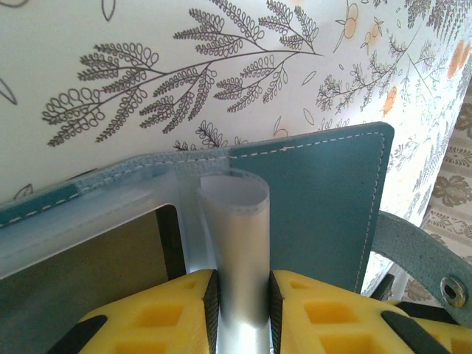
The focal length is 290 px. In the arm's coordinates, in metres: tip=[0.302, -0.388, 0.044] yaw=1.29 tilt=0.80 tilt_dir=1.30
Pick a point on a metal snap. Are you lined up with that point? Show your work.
Metal snap: at (451, 290)
Spot straight below the gripper: (244, 282)
Gap right in the image ~ 0.058 m
Gap up in the image ~ -0.013 m
Image right, in the arm's axes = (cos(yaw), sin(yaw)) = (cos(1.29), sin(1.29)) = (0.277, 0.961)
Image up, in the arm's axes = (-sin(yaw), cos(yaw)) = (-0.961, 0.277)
Move = gap right * image right + gap up * image up = 0.058 * (0.277, 0.961) + (-0.013) * (-0.961, 0.277) = (0.029, 0.052) m
Target = tip + move = (0.302, -0.388) + (0.029, 0.052) = (0.331, -0.336) m
Distance to move = sqrt(0.029**2 + 0.052**2) = 0.060 m
Lined up (within 0.02 m)? 0.060 >= 0.02, so no
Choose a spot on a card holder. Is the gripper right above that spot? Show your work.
Card holder: at (324, 214)
Spot straight below the gripper: (244, 282)
Gap right in the image ~ 0.039 m
Gap up in the image ~ 0.010 m
Image right, in the arm's axes = (cos(yaw), sin(yaw)) = (cos(1.29), sin(1.29)) = (0.277, 0.961)
Image up, in the arm's axes = (-sin(yaw), cos(yaw)) = (-0.961, 0.277)
Move = gap right * image right + gap up * image up = 0.039 * (0.277, 0.961) + 0.010 * (-0.961, 0.277) = (0.001, 0.040) m
Target = tip + move = (0.302, -0.388) + (0.001, 0.040) = (0.303, -0.348) m
Distance to move = sqrt(0.001**2 + 0.040**2) = 0.040 m
Lined up (within 0.02 m)? 0.040 >= 0.02, so no
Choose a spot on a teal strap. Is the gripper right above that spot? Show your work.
Teal strap: at (413, 251)
Spot straight below the gripper: (244, 282)
Gap right in the image ~ 0.070 m
Gap up in the image ~ -0.012 m (measured parallel to the ground, though from here the point appears above the landing spot)
Image right, in the arm's axes = (cos(yaw), sin(yaw)) = (cos(1.29), sin(1.29)) = (0.277, 0.961)
Image up, in the arm's axes = (-sin(yaw), cos(yaw)) = (-0.961, 0.277)
Move = gap right * image right + gap up * image up = 0.070 * (0.277, 0.961) + (-0.012) * (-0.961, 0.277) = (0.031, 0.064) m
Target = tip + move = (0.302, -0.388) + (0.031, 0.064) = (0.333, -0.324) m
Distance to move = sqrt(0.031**2 + 0.064**2) = 0.071 m
Lined up (within 0.02 m)? 0.071 >= 0.02, so no
